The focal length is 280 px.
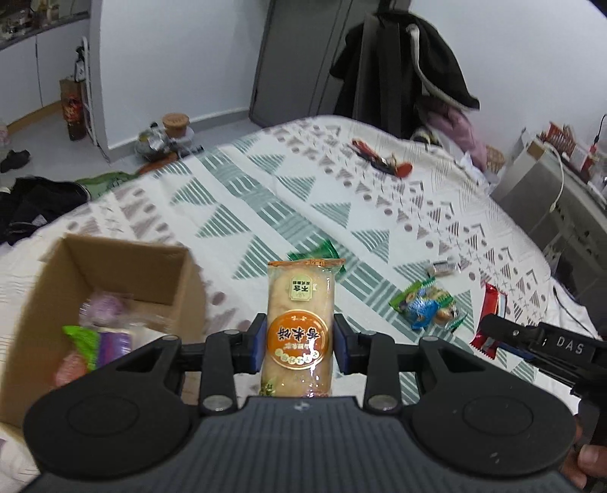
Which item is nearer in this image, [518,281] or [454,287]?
[454,287]

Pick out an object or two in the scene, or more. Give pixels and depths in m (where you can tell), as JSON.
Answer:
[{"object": "white cabinet", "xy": [551, 200]}, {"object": "red snack bar", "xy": [491, 303], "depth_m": 0.207}, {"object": "dark coat", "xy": [401, 75]}, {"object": "orange rice cracker packet", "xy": [300, 322], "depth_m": 0.128}, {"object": "open cardboard box", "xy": [126, 273], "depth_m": 0.245}]

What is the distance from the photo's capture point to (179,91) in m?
1.170

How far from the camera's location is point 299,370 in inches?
4.71

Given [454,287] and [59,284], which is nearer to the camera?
[59,284]

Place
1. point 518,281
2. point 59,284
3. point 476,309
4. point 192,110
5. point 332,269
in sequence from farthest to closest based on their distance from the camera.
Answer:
1. point 192,110
2. point 518,281
3. point 476,309
4. point 59,284
5. point 332,269

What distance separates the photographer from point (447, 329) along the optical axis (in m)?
0.327

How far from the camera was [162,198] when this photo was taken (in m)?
0.393

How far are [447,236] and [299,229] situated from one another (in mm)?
283

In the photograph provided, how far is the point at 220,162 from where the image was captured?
0.480 meters

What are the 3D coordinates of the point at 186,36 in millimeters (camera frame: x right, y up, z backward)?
(-541, 1019, -961)

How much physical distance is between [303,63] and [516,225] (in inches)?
49.03

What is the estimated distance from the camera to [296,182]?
0.486 metres

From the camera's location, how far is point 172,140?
3.852 feet

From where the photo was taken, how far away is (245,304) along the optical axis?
12.20 inches

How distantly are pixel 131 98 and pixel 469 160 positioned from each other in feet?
4.589

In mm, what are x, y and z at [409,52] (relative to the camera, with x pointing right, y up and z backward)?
(321, 589, -631)

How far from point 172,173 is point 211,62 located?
1.165m
